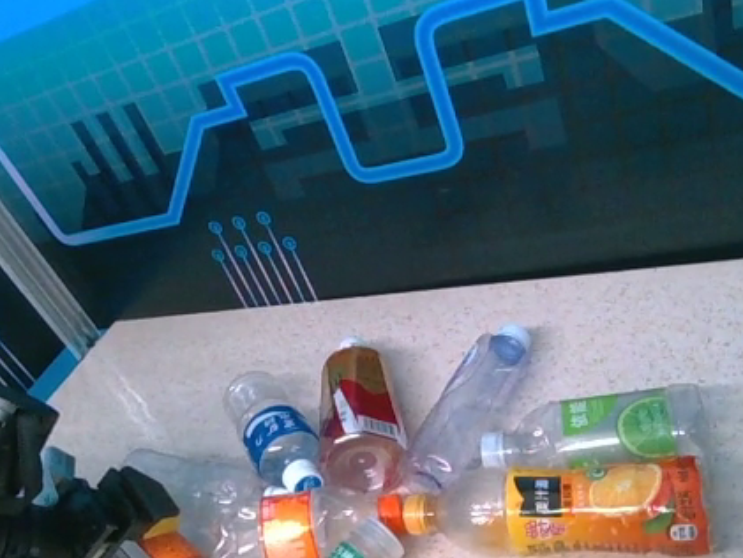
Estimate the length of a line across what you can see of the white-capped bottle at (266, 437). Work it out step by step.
Actual size ≈ 5.8 cm
Edge pixels: (245, 448), (304, 419)
Size in the image = √((304 - 245)² + (448 - 419)²) = 66 px
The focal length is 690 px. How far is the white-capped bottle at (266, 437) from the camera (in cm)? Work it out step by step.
Depth = focal length × actual size / size in the image = 690 × 5.8 / 66 = 60.6 cm
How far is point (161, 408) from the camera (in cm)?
82.2
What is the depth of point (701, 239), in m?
0.659
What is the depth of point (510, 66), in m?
0.614
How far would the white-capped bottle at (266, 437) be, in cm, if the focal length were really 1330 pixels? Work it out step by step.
Depth = focal length × actual size / size in the image = 1330 × 5.8 / 66 = 116.9 cm
